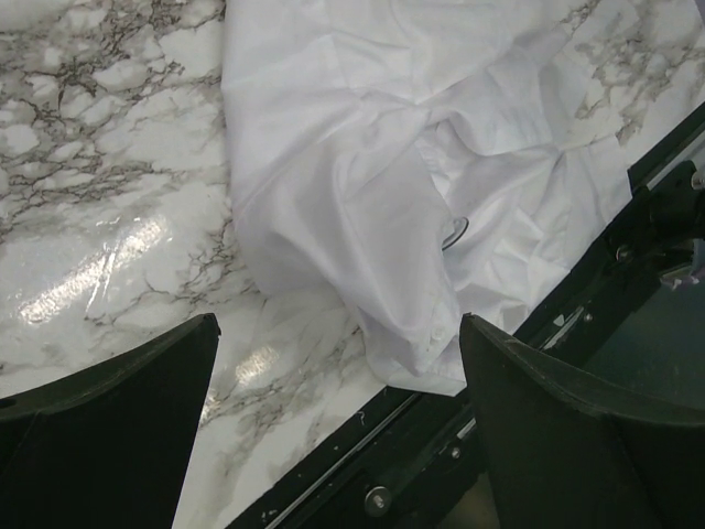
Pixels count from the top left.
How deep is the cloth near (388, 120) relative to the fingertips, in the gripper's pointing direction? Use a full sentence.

In the pointing direction, the distance still to close between the jaws and the cloth near (388, 120) is 24.5 centimetres.

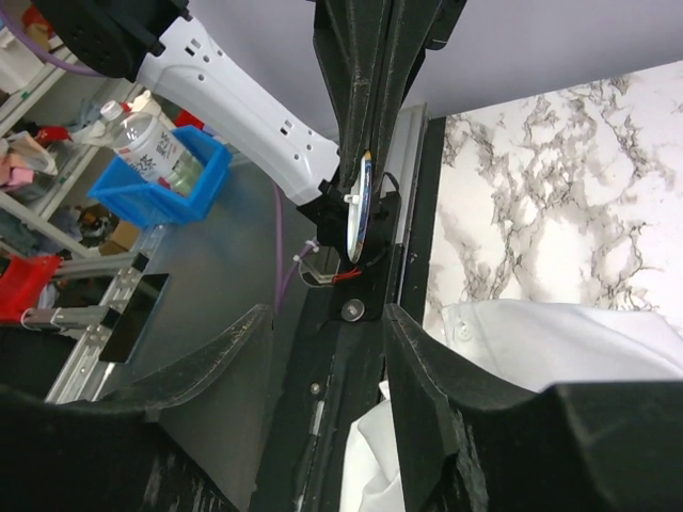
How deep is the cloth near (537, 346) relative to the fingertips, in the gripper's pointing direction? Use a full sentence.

In the pointing direction, the distance still to close between the jaws and the cloth near (537, 346) is 4.7 centimetres.

